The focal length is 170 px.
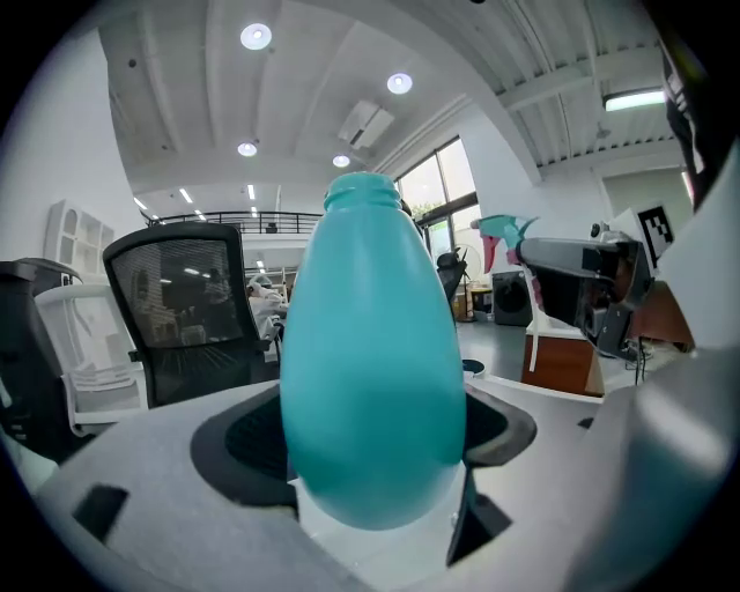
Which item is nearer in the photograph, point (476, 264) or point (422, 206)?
point (476, 264)

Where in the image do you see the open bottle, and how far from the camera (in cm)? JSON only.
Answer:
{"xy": [370, 371], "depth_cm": 6.2}

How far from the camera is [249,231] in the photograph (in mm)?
4382

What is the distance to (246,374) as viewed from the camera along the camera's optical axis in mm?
450

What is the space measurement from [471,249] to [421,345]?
3570mm

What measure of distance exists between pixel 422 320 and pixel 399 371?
2.2 centimetres

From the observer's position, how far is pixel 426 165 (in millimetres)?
4178

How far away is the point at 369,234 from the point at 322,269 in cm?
2.7

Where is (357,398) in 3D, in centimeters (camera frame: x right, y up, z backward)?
(-0.4, -3.9, -6.0)

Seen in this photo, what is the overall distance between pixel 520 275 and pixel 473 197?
2.210 m

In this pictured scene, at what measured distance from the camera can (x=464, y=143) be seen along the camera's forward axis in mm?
2865

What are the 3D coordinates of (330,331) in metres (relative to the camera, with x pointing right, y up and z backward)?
(-0.016, -0.015, -0.067)

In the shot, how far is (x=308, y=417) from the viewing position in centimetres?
6.2

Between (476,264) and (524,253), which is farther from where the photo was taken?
(476,264)

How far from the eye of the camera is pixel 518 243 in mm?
137

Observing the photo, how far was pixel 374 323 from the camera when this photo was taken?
0.066 m

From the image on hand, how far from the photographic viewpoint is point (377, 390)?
60 millimetres
